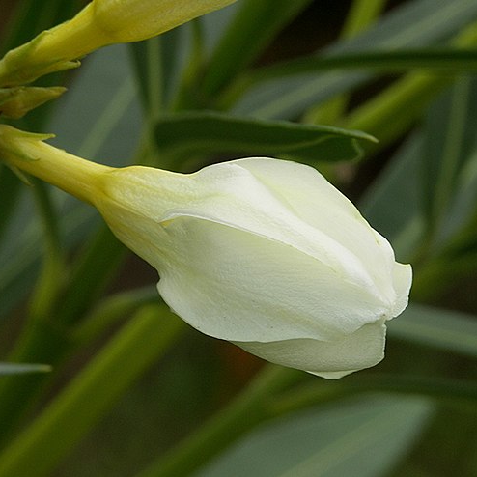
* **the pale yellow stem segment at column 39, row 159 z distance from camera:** 6.3 inches
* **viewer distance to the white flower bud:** 5.8 inches
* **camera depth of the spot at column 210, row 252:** 5.9 inches
